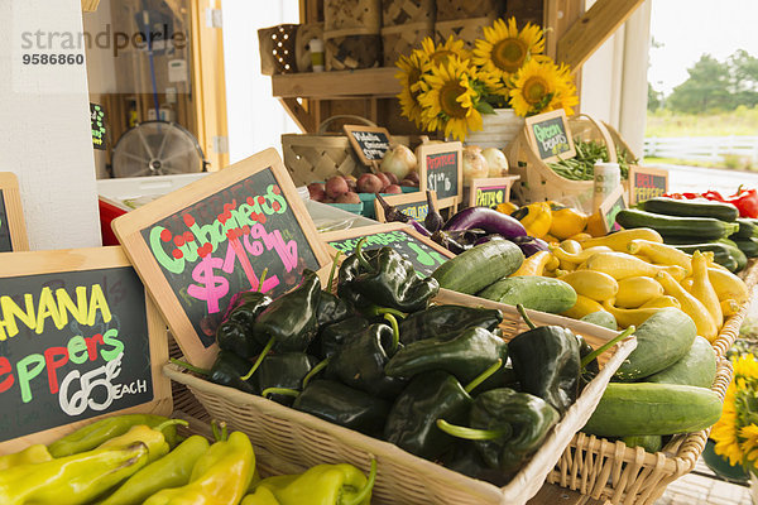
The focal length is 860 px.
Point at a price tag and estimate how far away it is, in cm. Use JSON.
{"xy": [220, 245], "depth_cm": 119.0}
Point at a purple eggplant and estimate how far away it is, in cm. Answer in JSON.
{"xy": [485, 222], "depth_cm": 172.9}
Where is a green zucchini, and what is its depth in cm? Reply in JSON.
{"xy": [653, 409], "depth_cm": 110.6}
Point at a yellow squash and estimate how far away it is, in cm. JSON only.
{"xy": [629, 267], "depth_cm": 151.6}
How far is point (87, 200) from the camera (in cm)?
121.0
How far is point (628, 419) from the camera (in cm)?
110.4
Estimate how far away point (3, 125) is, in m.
1.13
